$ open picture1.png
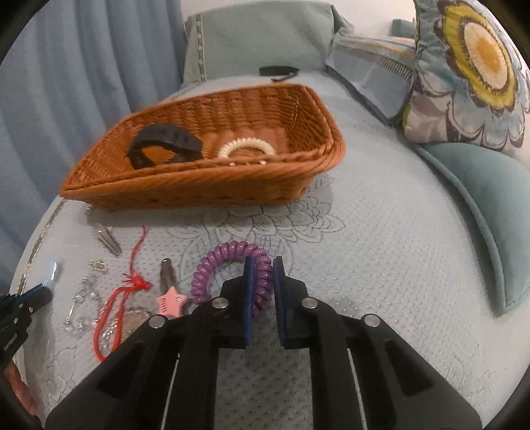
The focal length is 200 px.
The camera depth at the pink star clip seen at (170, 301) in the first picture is 0.110 m.
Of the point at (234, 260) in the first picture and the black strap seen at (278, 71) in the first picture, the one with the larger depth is the black strap seen at (278, 71) in the first picture.
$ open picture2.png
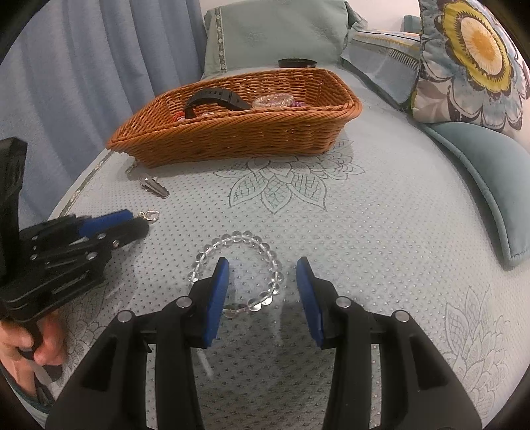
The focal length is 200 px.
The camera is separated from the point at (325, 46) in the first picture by 0.698 m.
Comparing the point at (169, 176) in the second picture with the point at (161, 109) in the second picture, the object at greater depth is the point at (161, 109) in the second picture.
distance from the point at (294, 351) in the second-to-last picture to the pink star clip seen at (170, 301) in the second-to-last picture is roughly 0.081 m
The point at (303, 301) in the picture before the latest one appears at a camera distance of 0.078 m.
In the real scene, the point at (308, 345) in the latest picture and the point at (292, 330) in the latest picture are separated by 0.013 m, point to point.
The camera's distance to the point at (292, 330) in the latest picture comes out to 0.101 m.
